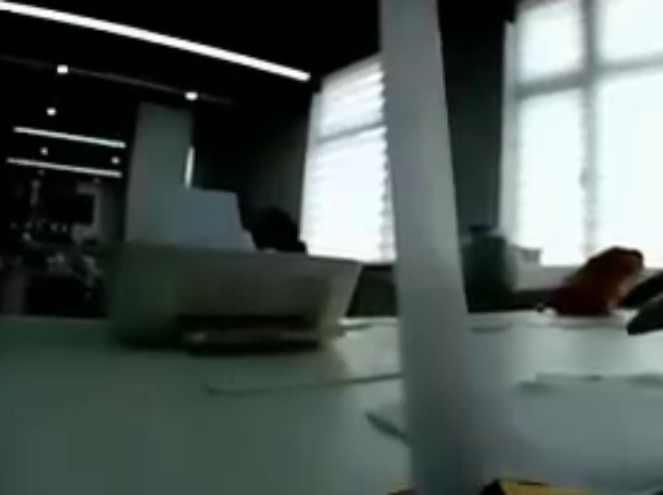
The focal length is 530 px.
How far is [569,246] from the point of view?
2.658 metres

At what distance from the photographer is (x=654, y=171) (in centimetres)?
223.3

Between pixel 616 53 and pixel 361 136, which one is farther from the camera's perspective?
pixel 361 136

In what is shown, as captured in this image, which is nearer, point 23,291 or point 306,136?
point 23,291

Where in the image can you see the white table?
(3, 483)

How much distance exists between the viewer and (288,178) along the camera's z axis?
529.3cm

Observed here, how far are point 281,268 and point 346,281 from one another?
0.397ft

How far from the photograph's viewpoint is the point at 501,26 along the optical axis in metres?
3.104

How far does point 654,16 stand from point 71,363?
9.592 ft

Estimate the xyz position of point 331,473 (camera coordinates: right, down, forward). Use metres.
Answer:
(-0.006, 0.141, 0.312)

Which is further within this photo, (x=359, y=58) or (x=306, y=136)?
(x=306, y=136)

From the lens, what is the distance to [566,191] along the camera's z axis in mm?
2689

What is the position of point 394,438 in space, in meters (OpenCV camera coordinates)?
(0.043, 0.146, 0.384)

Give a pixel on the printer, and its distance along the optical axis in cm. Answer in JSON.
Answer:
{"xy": [228, 288], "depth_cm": 82.7}

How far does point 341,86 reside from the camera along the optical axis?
4.648 meters

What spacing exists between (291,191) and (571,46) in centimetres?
314.0

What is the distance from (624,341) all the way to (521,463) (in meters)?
0.726

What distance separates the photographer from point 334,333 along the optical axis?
94.0 centimetres

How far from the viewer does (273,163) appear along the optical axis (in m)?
5.595
